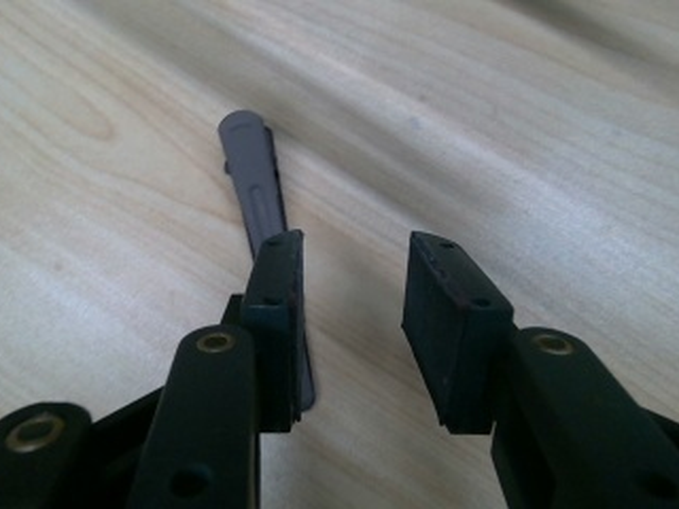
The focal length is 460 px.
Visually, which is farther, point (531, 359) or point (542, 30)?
point (542, 30)

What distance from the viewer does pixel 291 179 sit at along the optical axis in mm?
128

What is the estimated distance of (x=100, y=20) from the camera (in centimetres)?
13.5

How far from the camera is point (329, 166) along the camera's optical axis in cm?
12.8

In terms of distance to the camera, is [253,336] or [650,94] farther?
[650,94]

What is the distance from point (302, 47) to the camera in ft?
0.436

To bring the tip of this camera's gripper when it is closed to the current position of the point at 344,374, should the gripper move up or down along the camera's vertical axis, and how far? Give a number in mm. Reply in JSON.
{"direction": "down", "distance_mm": 23}

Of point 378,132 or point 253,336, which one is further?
point 378,132

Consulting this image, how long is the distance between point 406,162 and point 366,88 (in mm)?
24

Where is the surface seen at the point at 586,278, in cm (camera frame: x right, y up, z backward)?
(6.4, -0.6, -12.3)

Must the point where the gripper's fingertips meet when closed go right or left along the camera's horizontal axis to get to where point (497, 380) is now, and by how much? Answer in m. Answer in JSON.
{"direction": "right", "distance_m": 0.023}

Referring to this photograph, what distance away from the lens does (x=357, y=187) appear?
12.7 centimetres

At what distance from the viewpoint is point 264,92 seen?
0.131m

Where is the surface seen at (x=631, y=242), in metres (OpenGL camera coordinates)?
(0.076, 0.003, -0.124)

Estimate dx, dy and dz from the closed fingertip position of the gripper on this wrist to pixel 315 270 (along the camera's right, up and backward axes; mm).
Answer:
(-10, 4, -12)

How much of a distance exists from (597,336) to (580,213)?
3.2cm

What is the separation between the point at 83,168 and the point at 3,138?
0.028 metres

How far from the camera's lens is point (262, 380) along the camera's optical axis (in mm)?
77

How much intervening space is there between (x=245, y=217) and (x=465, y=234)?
0.059 m

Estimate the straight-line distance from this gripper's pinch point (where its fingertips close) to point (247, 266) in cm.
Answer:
3.2

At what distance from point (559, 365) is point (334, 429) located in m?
0.067

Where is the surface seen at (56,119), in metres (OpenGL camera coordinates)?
(-0.084, 0.040, -0.131)

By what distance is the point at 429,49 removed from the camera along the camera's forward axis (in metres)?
0.132

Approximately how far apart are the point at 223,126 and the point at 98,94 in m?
0.048

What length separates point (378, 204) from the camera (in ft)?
0.415
